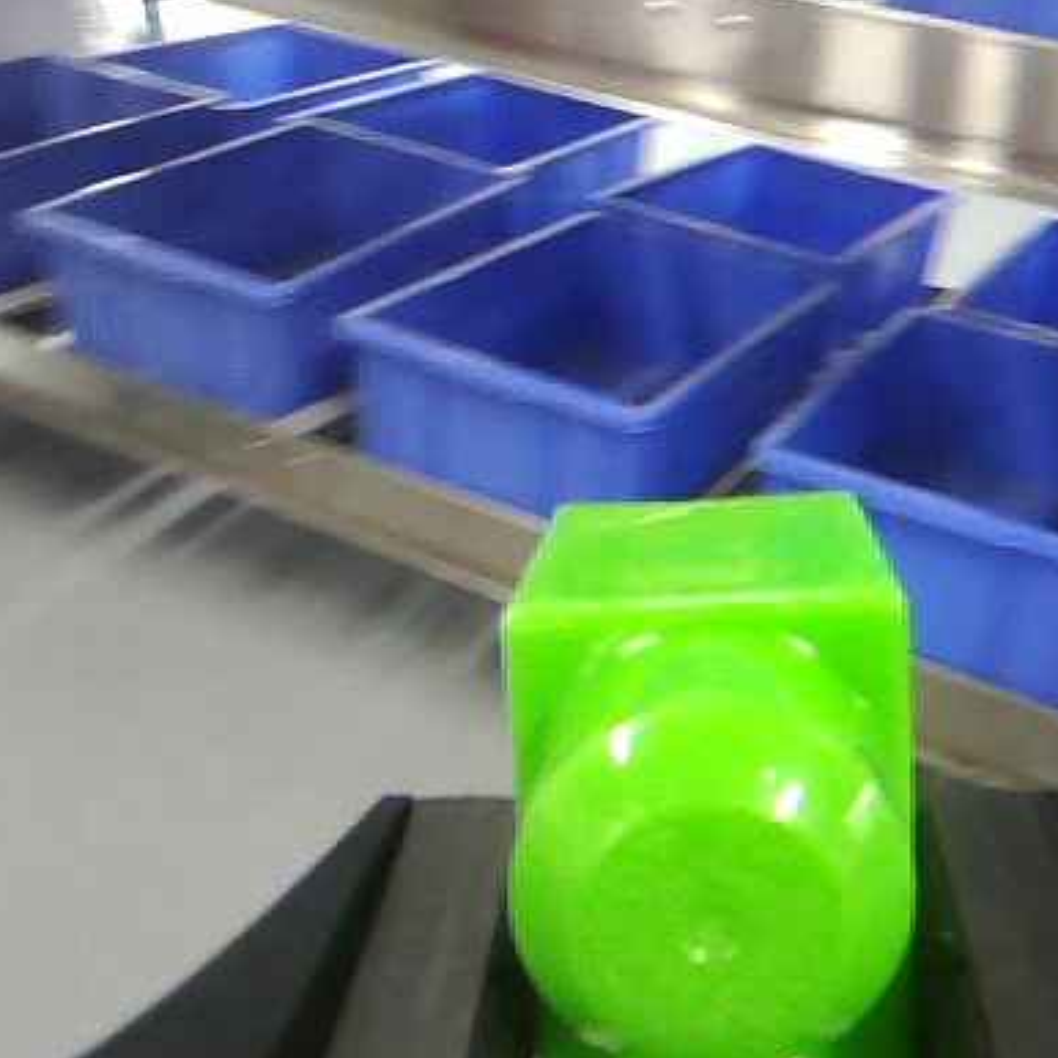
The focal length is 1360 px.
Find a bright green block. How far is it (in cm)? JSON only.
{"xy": [708, 727], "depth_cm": 9.9}
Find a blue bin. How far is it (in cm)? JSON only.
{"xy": [590, 343], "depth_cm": 170.2}
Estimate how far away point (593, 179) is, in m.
1.911
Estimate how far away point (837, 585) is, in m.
0.112
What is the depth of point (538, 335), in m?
1.598
